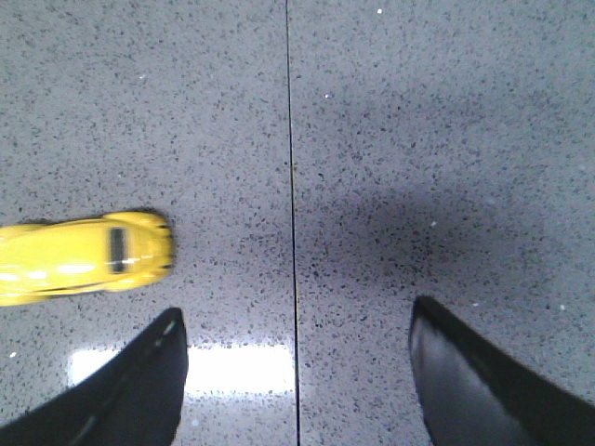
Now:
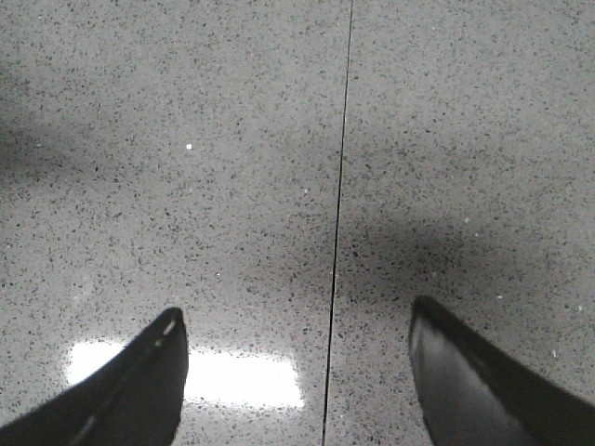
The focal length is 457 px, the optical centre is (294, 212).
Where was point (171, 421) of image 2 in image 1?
on the gripper
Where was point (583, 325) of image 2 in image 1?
[567, 325]
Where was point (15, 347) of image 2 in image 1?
out of view
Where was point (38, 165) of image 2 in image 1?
out of view
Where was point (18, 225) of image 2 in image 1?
out of view
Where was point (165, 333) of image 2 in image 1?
on the gripper
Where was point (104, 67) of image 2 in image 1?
[18, 92]
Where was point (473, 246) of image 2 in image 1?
[443, 252]
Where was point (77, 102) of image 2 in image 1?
out of view
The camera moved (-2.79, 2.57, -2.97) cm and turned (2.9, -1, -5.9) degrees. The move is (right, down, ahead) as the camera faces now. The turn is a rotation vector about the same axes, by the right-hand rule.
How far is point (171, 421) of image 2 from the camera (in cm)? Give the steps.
Same point in image 1: it moves with the camera, so can't triangulate
Estimated depth ≈ 9.9 cm
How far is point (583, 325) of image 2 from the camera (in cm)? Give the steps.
Same point in image 1: (567, 325)
Lens distortion: small
Corrected for the turn = (567, 325) rotated by (-2.9, 1, 5.9) degrees = (568, 380)
Shift in y = 380 - 325 = 55 px
Pixels from centre = 380 - 212 = 168 px
Depth = (focal length · move down - pixels from centre · move ahead) / shift = (457 · 2.57 - 168 · (-2.97)) / 55 = (1174.49 - (-498.96)) / 55 = 1673.45 / 55 = 30.4 cm
